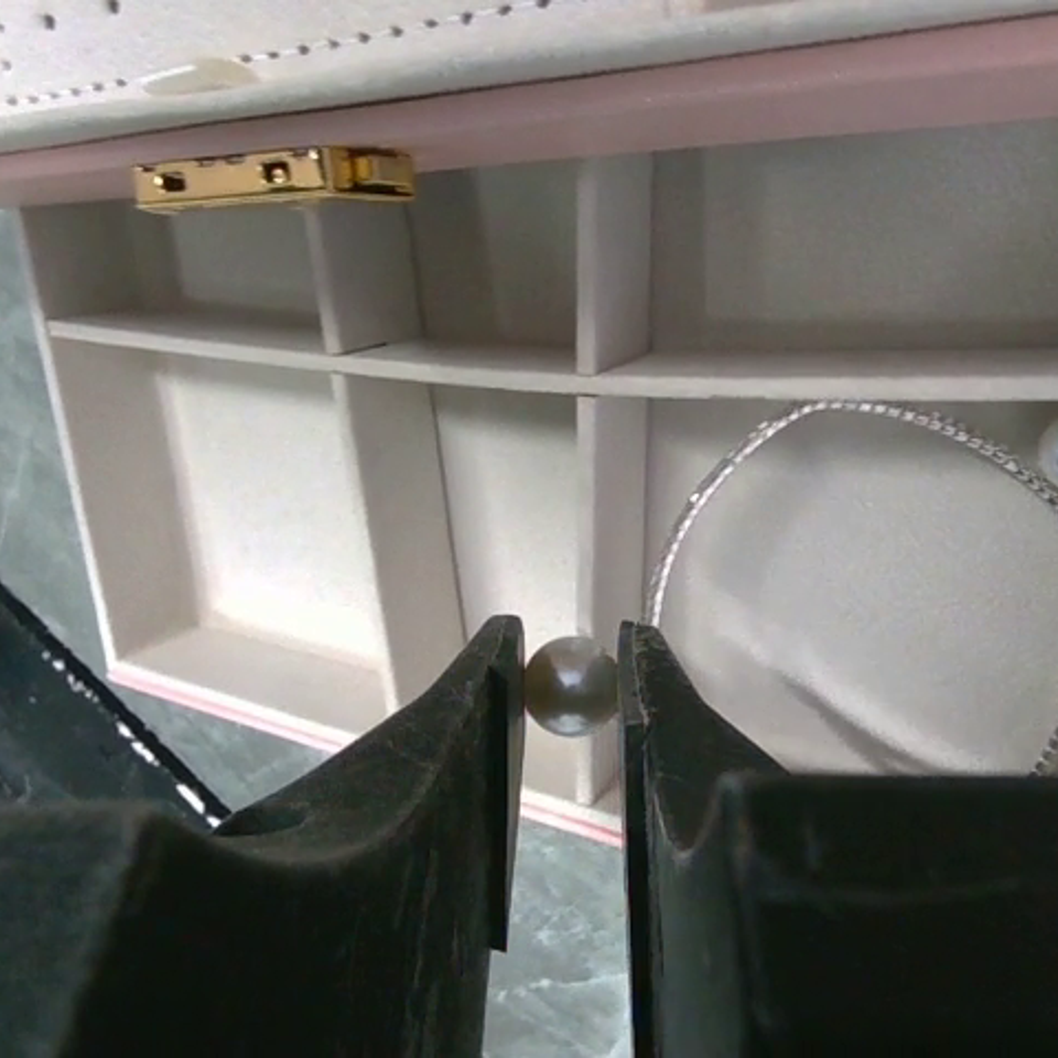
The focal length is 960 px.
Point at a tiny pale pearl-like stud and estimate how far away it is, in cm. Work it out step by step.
Location: (567, 671)
Endpoints: (569, 638), (569, 735)
Size in pixels = 735 - 638 = 97 px
True size ~ 1.5 cm
Distance from the camera = focal length * true size / size in pixels = 960 * 1.5 / 97 = 14.8 cm
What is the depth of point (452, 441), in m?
0.193
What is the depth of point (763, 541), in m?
0.169
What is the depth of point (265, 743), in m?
0.262
